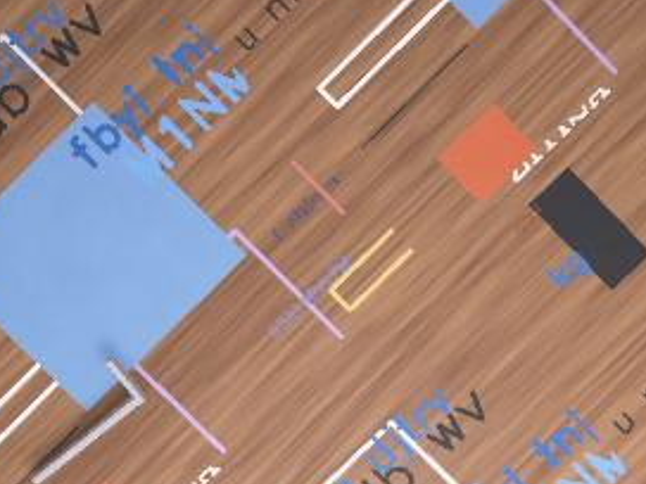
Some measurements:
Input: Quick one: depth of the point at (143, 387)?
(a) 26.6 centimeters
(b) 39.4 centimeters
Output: (a)
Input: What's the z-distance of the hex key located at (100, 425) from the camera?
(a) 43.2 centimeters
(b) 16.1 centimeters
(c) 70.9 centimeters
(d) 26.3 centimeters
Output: (d)
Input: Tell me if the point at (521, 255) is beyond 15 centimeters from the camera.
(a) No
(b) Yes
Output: (b)
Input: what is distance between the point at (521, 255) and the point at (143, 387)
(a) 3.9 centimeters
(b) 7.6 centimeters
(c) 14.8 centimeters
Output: (c)
